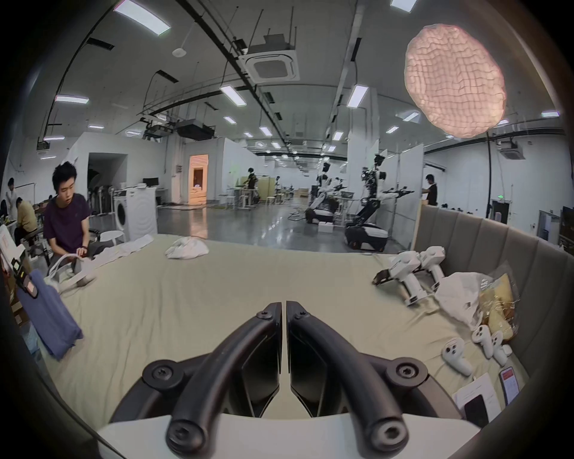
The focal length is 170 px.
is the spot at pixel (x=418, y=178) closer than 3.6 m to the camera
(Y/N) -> Y
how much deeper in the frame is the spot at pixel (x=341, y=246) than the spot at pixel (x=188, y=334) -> The gap is 2.31 m.
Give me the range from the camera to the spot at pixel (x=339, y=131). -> Roughly 5.72 m from the viewpoint.
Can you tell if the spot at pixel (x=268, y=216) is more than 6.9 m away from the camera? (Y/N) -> N
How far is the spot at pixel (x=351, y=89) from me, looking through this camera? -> Around 4.51 m.
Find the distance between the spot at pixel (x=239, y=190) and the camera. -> Around 6.48 m.
